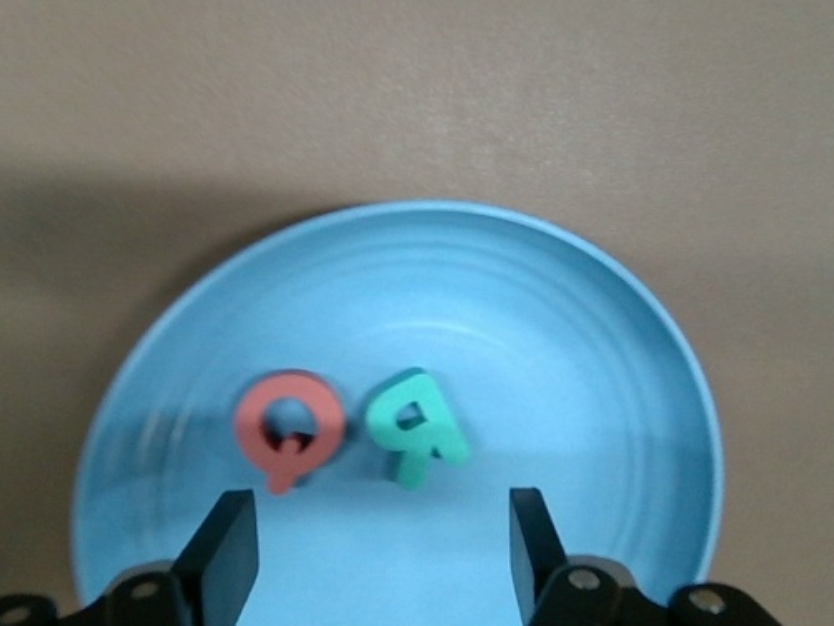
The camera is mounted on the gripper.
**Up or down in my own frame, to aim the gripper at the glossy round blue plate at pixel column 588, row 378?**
Up

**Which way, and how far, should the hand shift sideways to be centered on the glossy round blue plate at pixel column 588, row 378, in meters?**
0.066 m to the right

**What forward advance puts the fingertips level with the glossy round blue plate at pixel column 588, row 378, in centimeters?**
About 5.3 cm

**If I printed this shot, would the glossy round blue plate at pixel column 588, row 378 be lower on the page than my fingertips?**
No

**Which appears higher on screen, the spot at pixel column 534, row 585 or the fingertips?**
The fingertips

